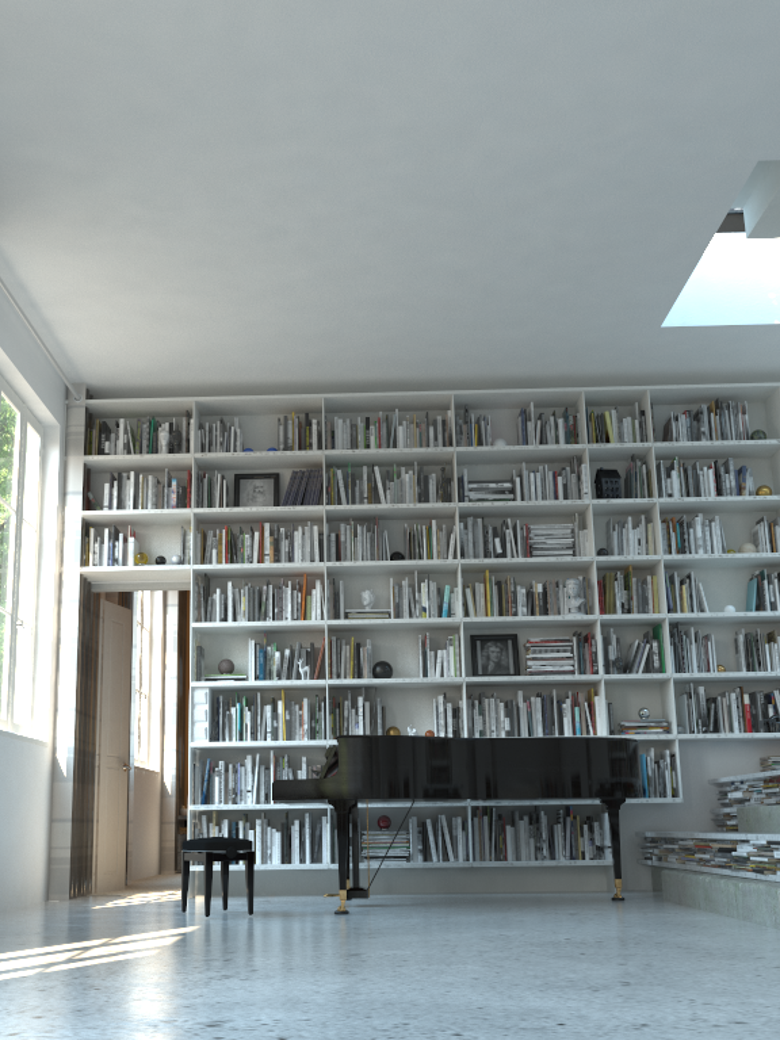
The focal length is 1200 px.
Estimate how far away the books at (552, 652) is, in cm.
755.0
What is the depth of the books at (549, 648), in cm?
755.6
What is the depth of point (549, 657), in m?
7.532
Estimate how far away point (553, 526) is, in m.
7.736
